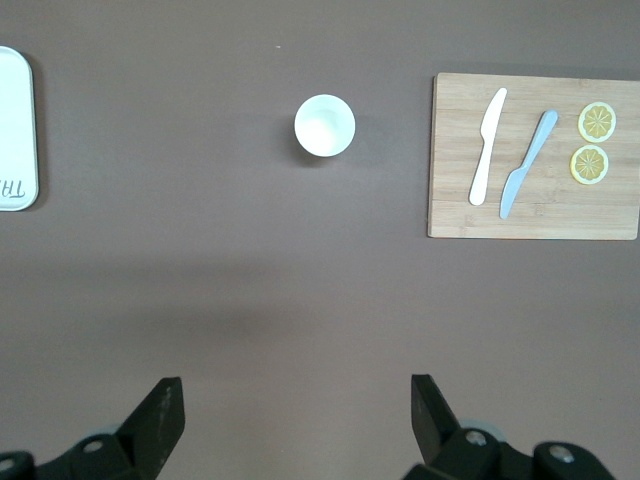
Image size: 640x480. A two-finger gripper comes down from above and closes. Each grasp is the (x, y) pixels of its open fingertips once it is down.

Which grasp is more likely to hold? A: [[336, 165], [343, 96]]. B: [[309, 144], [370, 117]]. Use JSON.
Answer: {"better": "A", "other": "finger_hits_object"}

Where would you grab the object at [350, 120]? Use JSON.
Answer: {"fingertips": [[290, 121], [354, 143]]}

